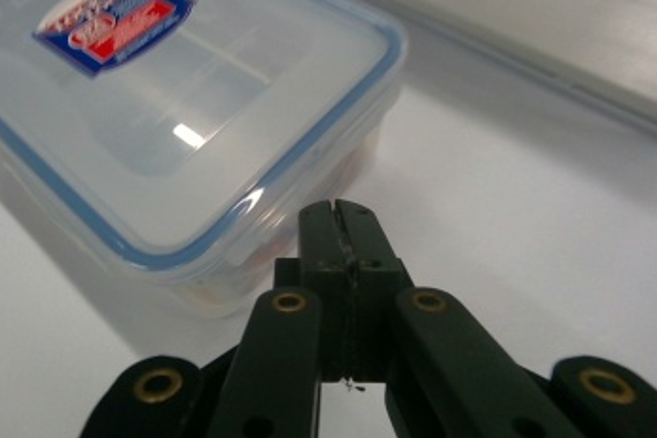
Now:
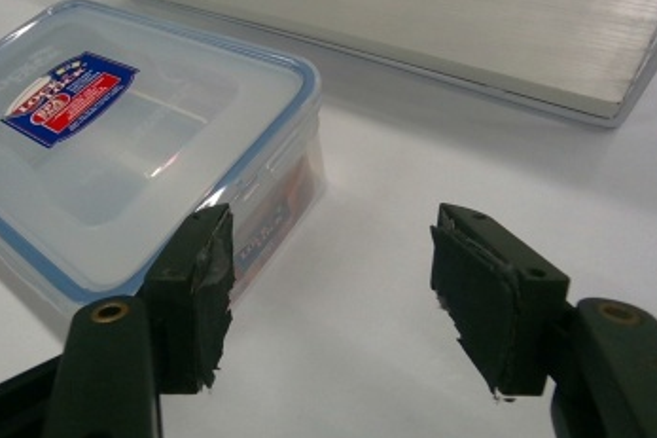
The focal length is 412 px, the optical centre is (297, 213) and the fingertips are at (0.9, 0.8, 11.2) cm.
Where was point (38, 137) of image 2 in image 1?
[79, 62]
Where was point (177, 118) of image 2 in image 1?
[234, 71]
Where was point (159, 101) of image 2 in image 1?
[214, 48]
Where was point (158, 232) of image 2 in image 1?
[218, 196]
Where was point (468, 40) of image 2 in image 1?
[544, 24]
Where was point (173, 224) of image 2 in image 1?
[236, 190]
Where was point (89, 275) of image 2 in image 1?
[141, 233]
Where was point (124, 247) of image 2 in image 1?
[180, 208]
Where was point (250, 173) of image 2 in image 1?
[324, 144]
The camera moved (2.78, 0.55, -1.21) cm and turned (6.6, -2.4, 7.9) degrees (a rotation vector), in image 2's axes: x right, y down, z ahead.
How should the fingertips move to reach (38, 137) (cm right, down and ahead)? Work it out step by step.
Same point in image 1: (79, 62)
Lens distortion: small
Corrected for the turn = (79, 62) rotated by (-6.6, 2.4, -7.9) degrees = (92, 145)
Disparity in x = 92 - 38 = 54 px
Pixels from centre = 92 - 297 = -205 px
Depth = (focal length × move right - pixels from centre × move ahead) / disparity = (412 × 2.78 - (-205) × (-1.21)) / 54 = (1145.36 - 248.05) / 54 = 897.31 / 54 = 16.6 cm
Right of the camera = (x - centre x) × depth / focal length = (38 - 297) × 16.6 / 412 = -10.4 cm
Down from the camera = (y - centre y) × depth / focal length = (137 - 213) × 16.6 / 412 = -3.1 cm
From the fingertips = (right, down, depth) - fingertips = (-10.4, -3.1, 16.6) - (0.9, 0.8, 11.2) = (-11.3, -3.9, 5.4) cm
Is that point where the fingertips would close? no
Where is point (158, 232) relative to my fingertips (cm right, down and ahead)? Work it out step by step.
Same point in image 1: (218, 196)
Lens distortion: small
Corrected for the turn = (218, 196) rotated by (-6.6, 2.4, -7.9) degrees = (237, 253)
Disparity in x = 237 - 158 = 79 px
Pixels from centre = 237 - 297 = -60 px
Depth = (focal length × move right - pixels from centre × move ahead) / disparity = (412 × 2.78 - (-60) × (-1.21)) / 79 = (1145.36 - 72.6) / 79 = 1072.76 / 79 = 13.6 cm
Right of the camera = (x - centre x) × depth / focal length = (158 - 297) × 13.6 / 412 = -4.6 cm
Down from the camera = (y - centre y) × depth / focal length = (232 - 213) × 13.6 / 412 = 0.6 cm
From the fingertips = (right, down, depth) - fingertips = (-4.6, 0.6, 13.6) - (0.9, 0.8, 11.2) = (-5.5, -0.2, 2.4) cm
Is that point where the fingertips would close? no
